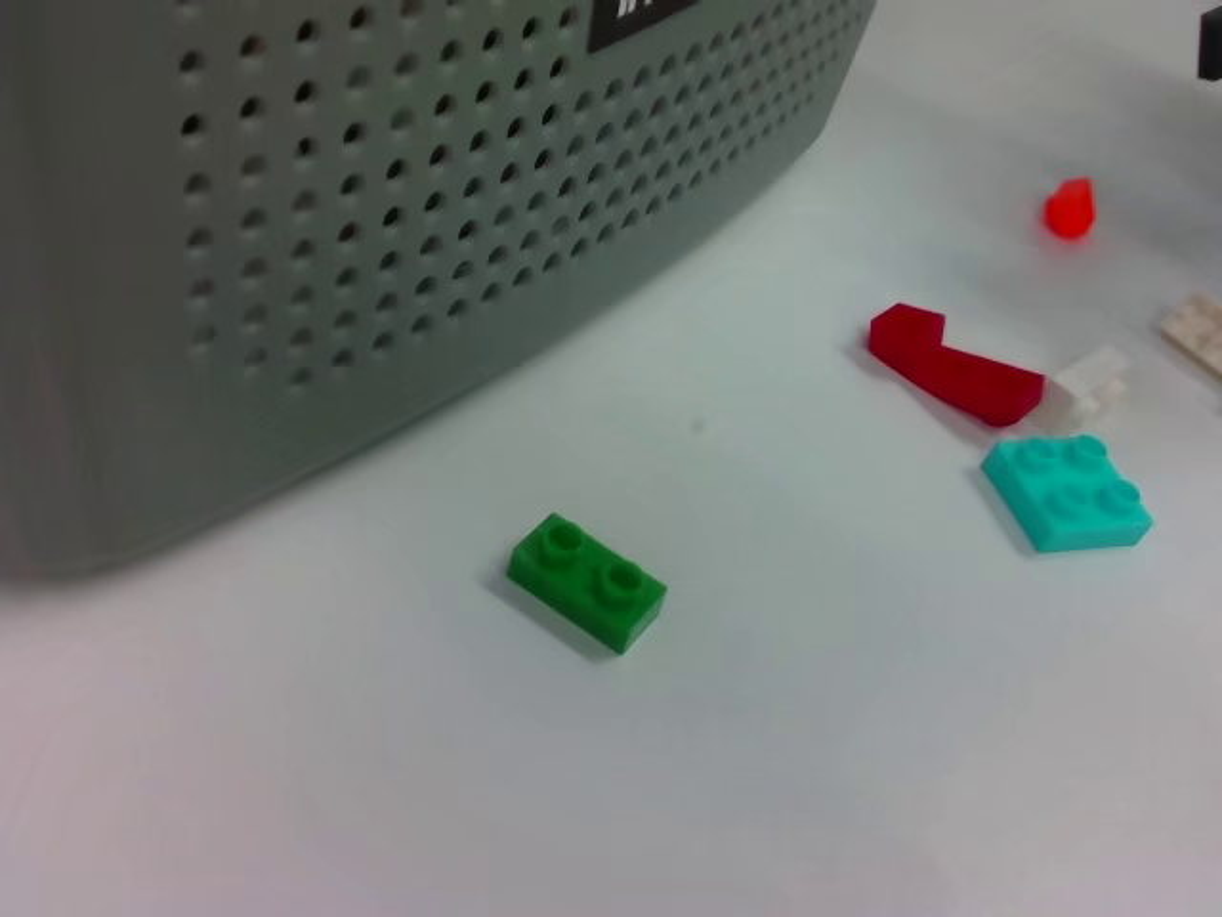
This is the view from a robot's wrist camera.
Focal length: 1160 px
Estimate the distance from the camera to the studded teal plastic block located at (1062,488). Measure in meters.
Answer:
0.299 m
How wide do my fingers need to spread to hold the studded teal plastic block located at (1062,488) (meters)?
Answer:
0.034 m
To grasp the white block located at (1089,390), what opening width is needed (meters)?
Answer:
0.017 m
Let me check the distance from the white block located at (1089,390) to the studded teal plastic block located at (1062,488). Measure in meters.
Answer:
0.043 m
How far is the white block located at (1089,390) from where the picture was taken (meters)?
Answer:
0.327 m
